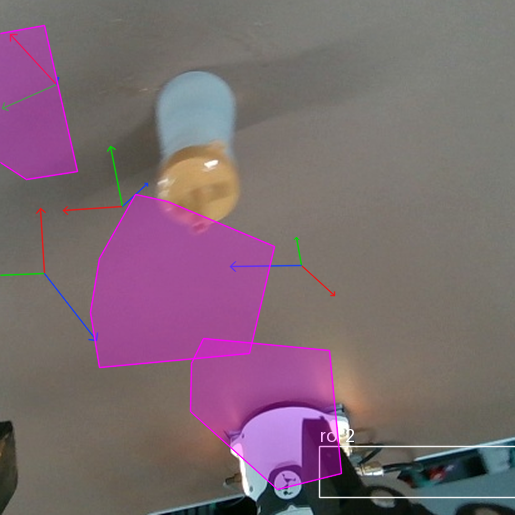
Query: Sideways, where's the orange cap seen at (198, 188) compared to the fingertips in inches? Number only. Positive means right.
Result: 0.7
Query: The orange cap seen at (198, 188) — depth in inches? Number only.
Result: 12.8
